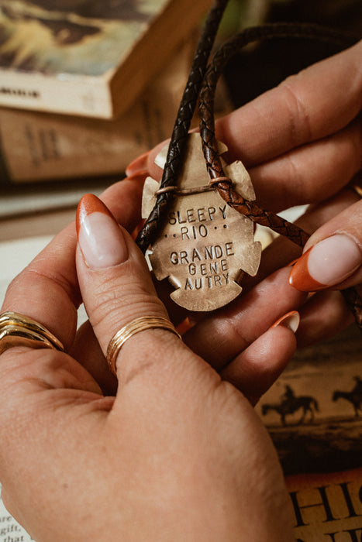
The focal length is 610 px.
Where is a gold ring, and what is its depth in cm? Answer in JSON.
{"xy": [132, 331], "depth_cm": 17.4}
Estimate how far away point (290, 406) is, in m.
0.233
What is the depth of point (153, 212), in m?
0.204
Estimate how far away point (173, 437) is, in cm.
15.7
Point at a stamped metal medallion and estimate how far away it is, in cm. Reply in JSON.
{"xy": [202, 234], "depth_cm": 20.6}
